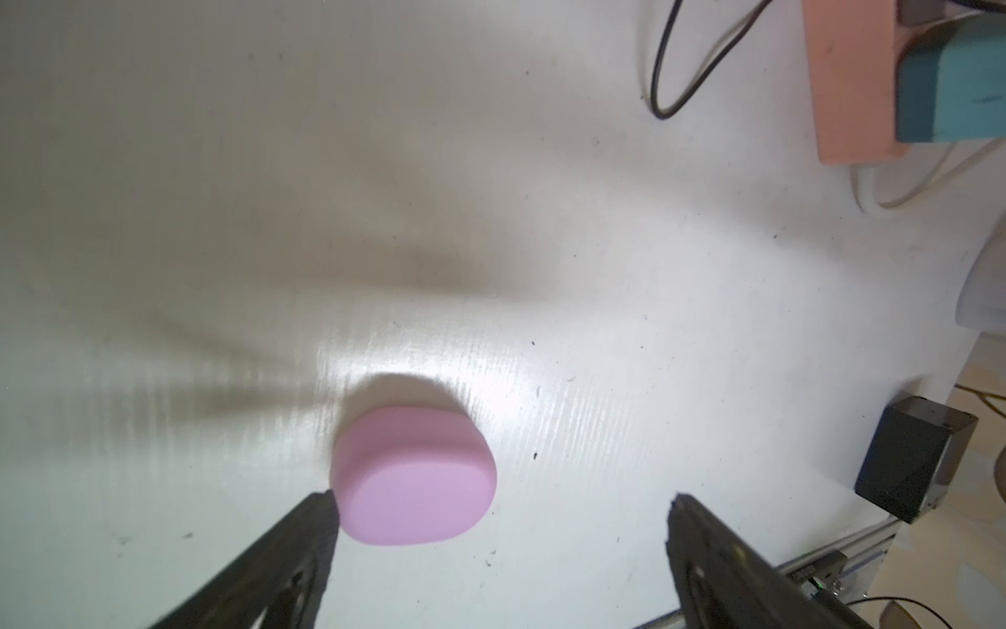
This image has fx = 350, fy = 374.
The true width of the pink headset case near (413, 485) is 2.2 in.
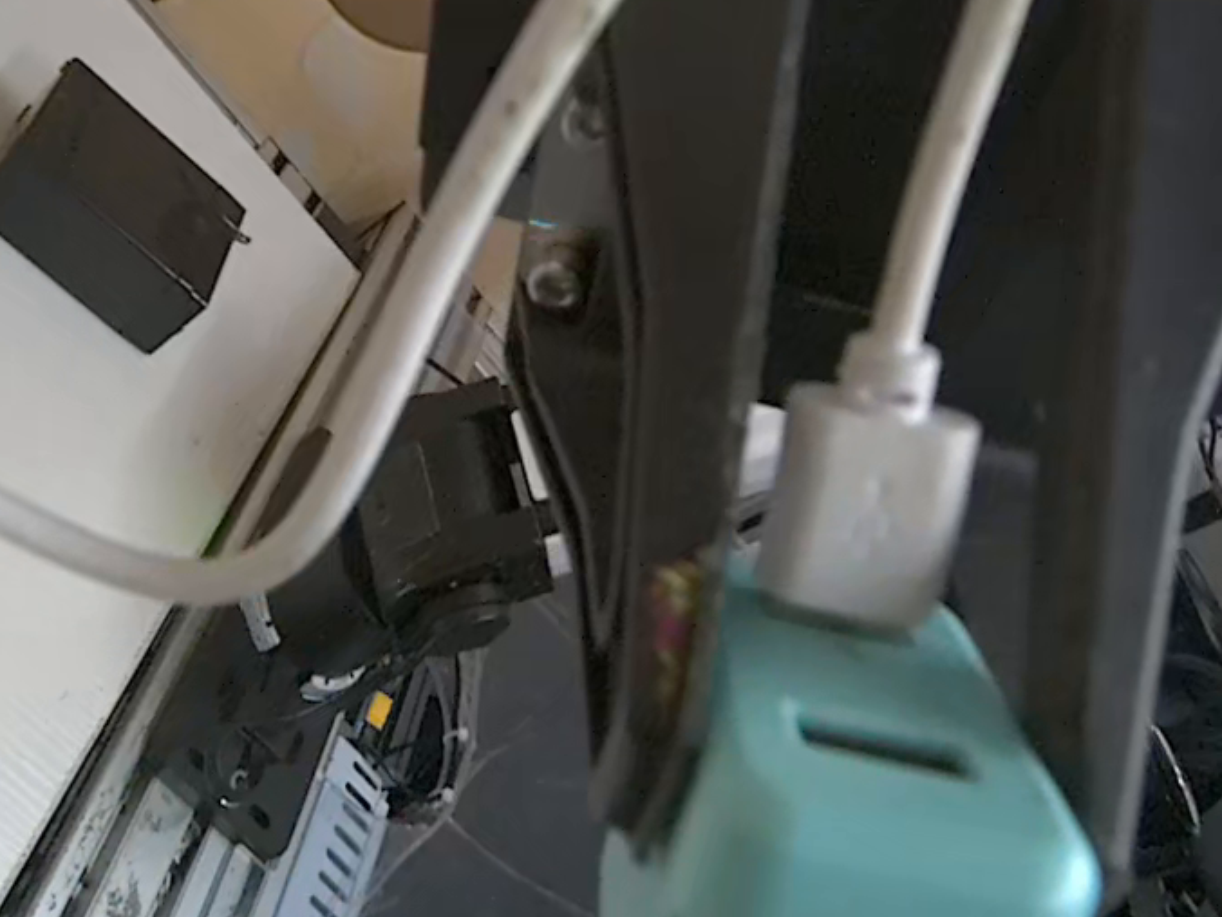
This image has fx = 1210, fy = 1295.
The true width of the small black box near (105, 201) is 3.9 in.
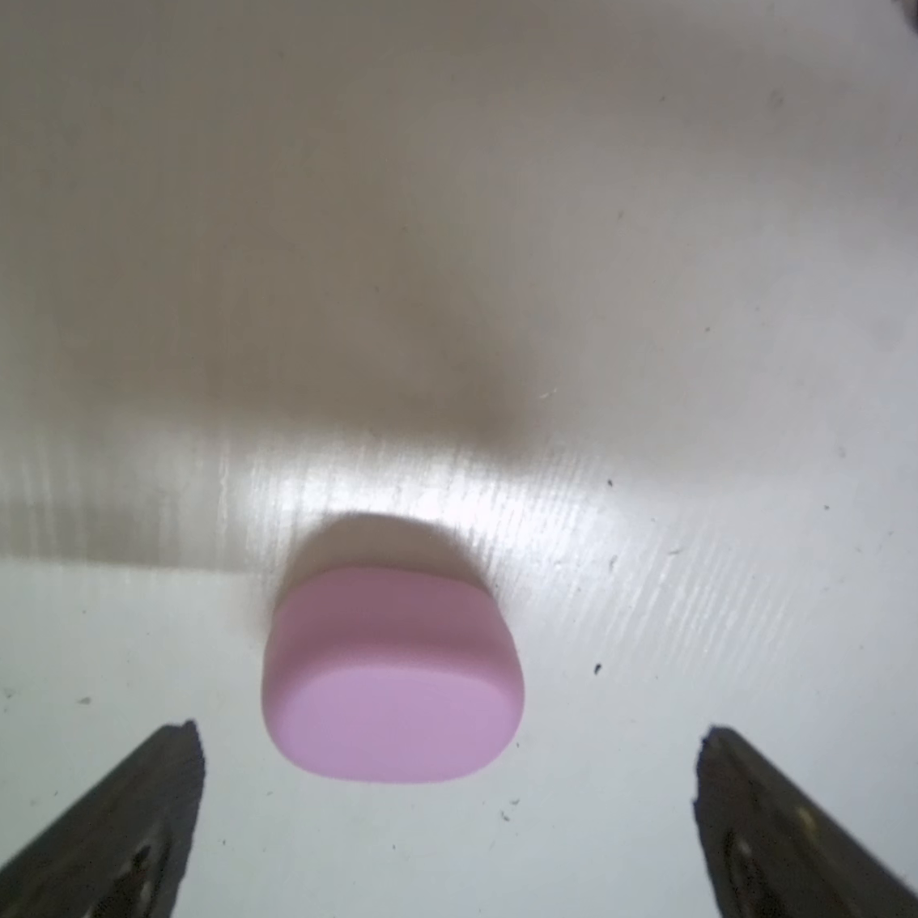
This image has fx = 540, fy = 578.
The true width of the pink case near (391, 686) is 2.1 in.
